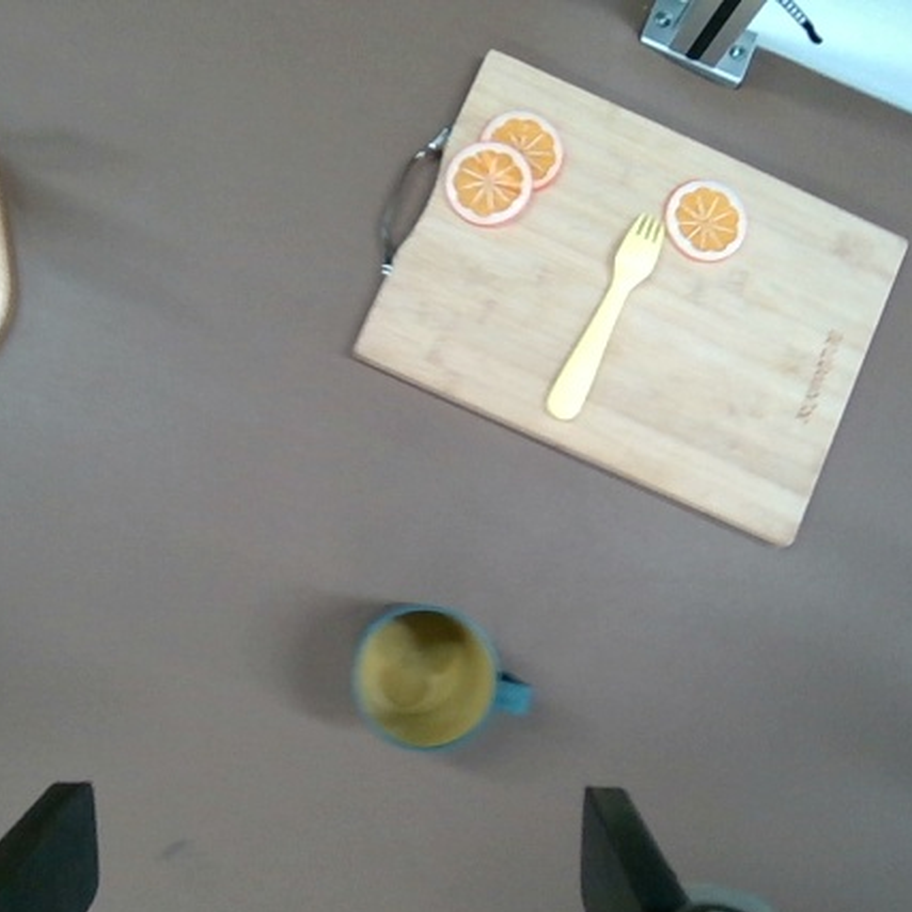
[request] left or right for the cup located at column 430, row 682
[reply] right
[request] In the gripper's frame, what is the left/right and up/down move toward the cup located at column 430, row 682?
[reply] 4 cm right, then 8 cm down
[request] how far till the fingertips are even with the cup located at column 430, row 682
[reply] about 38 cm
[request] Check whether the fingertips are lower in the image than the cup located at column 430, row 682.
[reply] yes
